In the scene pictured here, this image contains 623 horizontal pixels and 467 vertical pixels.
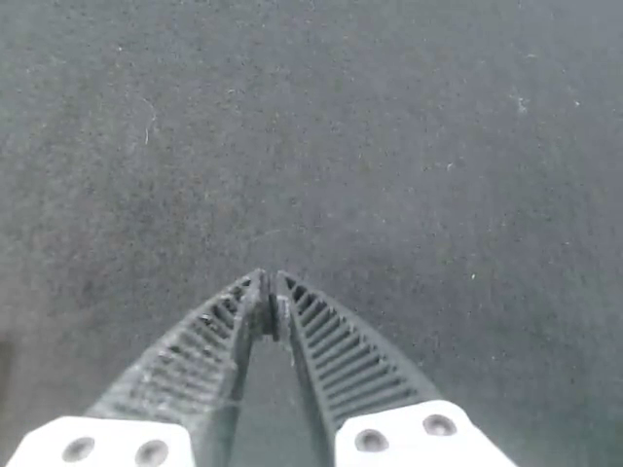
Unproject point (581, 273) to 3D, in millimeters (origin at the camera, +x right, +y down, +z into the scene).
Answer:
(112, 19, 181)

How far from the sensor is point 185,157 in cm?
18.1

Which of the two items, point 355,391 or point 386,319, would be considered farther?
point 386,319

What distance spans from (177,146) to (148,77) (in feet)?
0.118

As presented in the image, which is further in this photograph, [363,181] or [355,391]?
[363,181]

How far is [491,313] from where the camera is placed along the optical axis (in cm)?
17.2

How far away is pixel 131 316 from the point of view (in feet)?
0.526

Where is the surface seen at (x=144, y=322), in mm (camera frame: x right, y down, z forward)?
(-58, 34, 160)

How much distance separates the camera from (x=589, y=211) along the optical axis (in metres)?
0.190

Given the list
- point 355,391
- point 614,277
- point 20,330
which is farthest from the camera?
point 614,277

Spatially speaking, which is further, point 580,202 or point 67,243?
point 580,202

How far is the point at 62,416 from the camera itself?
0.488ft

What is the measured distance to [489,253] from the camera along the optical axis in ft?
0.590

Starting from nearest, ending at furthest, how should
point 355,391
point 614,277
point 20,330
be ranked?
1. point 355,391
2. point 20,330
3. point 614,277

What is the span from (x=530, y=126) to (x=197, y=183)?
0.489 feet

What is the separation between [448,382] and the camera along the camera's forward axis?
163 millimetres

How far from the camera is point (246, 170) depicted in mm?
182

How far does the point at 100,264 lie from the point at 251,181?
0.213 ft

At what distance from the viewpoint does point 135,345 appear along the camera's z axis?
15.8cm

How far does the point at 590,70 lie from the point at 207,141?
184 millimetres

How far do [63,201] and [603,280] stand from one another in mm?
217

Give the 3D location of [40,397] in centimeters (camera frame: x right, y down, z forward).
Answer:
(-9.0, 5.8, 15.0)

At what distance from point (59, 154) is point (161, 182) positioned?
42 millimetres
